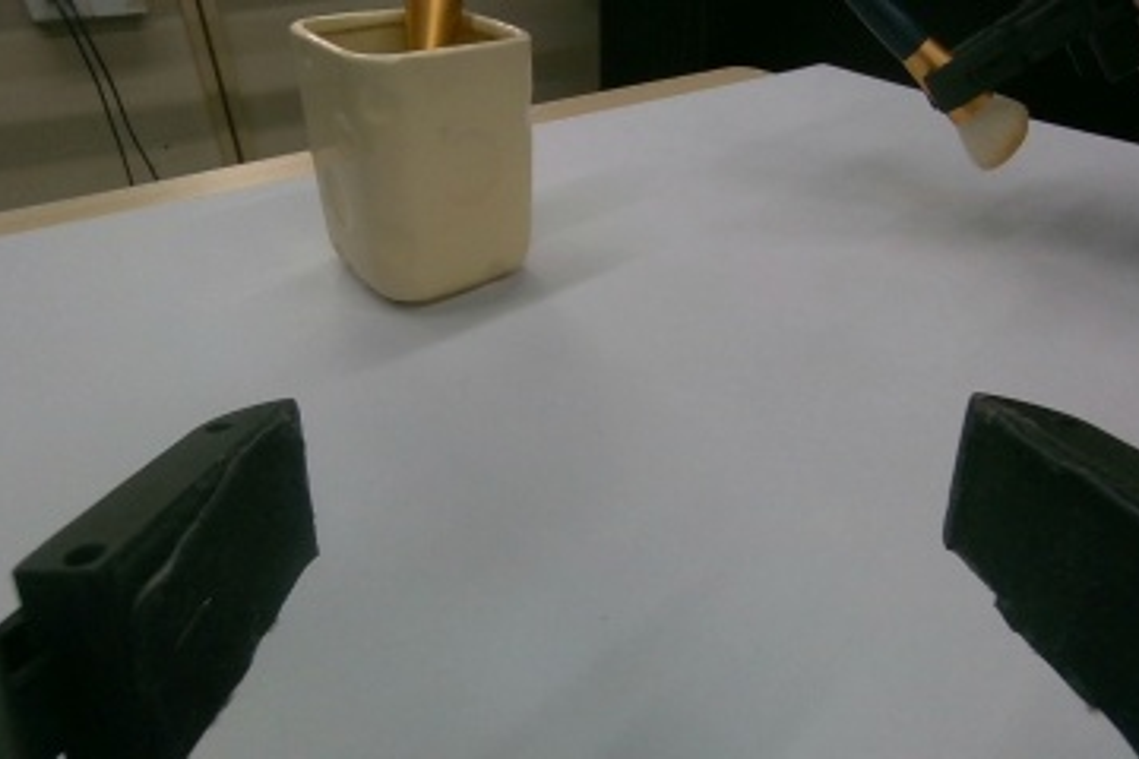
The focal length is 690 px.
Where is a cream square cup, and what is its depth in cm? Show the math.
Location: (419, 118)
Endpoints: (411, 52), (411, 302)
Size in pixels = 302 − 52 = 250 px
True size ≈ 10.3 cm
Distance = focal length × true size / size in pixels = 690 × 10.3 / 250 = 28.4 cm
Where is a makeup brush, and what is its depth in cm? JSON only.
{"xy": [991, 118], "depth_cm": 34.7}
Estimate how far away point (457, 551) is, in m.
0.209
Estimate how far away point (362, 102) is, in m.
0.254
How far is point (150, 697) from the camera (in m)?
0.061
